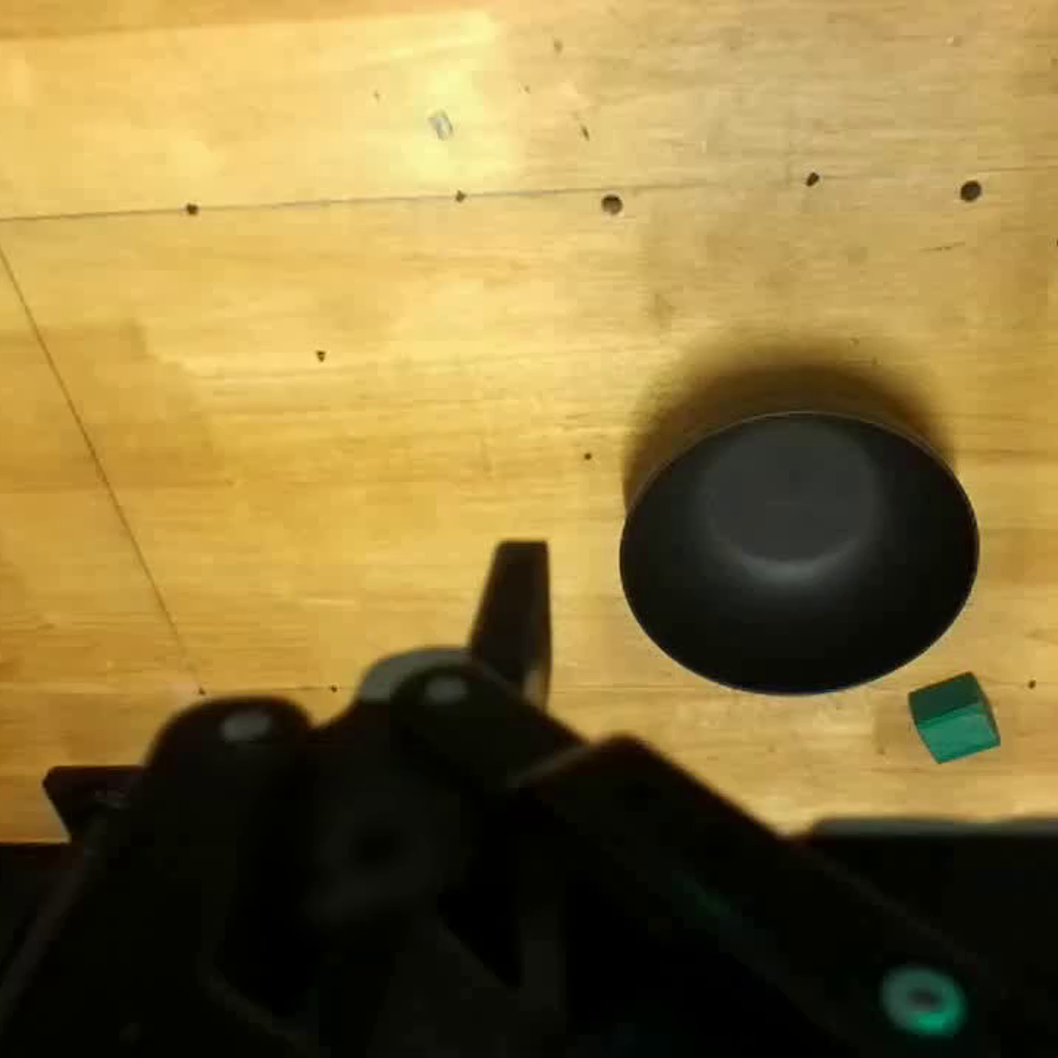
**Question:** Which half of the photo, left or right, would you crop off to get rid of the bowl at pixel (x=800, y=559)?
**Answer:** Right

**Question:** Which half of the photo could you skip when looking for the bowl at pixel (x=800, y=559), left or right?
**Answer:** Left

